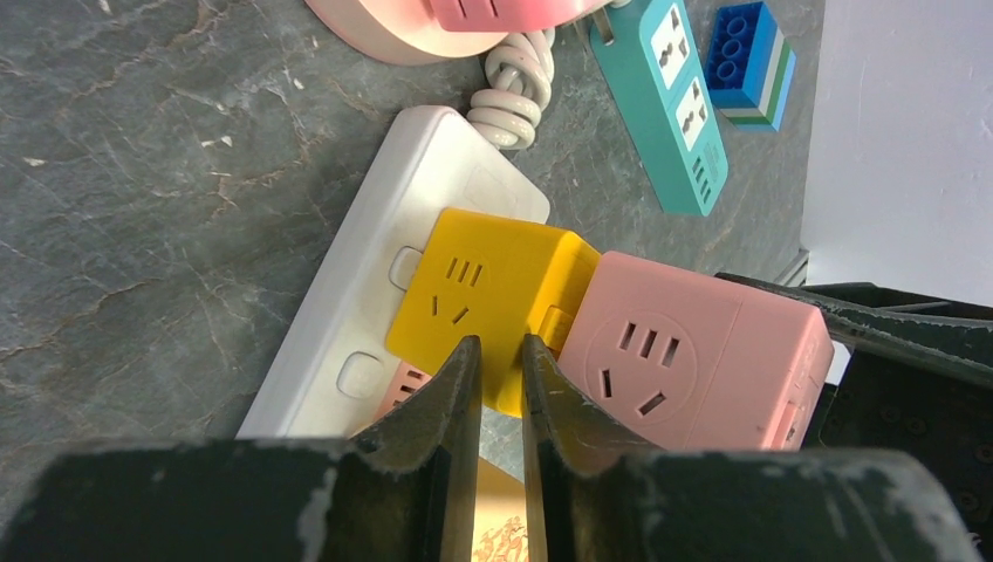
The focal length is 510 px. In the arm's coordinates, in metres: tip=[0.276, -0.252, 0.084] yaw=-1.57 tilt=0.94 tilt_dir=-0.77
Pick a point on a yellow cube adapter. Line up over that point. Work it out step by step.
Yellow cube adapter: pixel (486, 294)
Where the gripper would land: (426, 317)
Gap right in the picture ≈ 0.010 m
Gap up in the picture ≈ 0.011 m
Picture right, in the arm's axes = (cos(yaw), sin(yaw)) = (cos(-1.57), sin(-1.57)) = (0.001, -1.000)
Picture up, in the arm's axes = (-sin(yaw), cos(yaw)) = (1.000, 0.001)
Move = gap right · picture right + gap up · picture up = 0.010 · (0.001, -1.000) + 0.011 · (1.000, 0.001) = (0.011, -0.010) m
New position = tip + move = (0.276, -0.252) + (0.011, -0.010) = (0.287, -0.262) m
Distance to move = √(0.011² + (-0.010)²) = 0.015 m
Lined up before the move (within 0.02 m)? 0.015 < 0.02, so yes
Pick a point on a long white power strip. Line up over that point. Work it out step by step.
Long white power strip: pixel (351, 315)
Where the gripper would land: (426, 317)
Gap right in the picture ≈ -0.018 m
Gap up in the picture ≈ 0.001 m
Picture right, in the arm's axes = (cos(yaw), sin(yaw)) = (cos(-1.57), sin(-1.57)) = (0.001, -1.000)
Picture up, in the arm's axes = (-sin(yaw), cos(yaw)) = (1.000, 0.001)
Move = gap right · picture right + gap up · picture up = -0.018 · (0.001, -1.000) + 0.001 · (1.000, 0.001) = (0.001, 0.018) m
New position = tip + move = (0.276, -0.252) + (0.001, 0.018) = (0.277, -0.234) m
Distance to move = √(0.001² + 0.018²) = 0.018 m
Lined up before the move (within 0.02 m)? 0.018 < 0.02, so yes
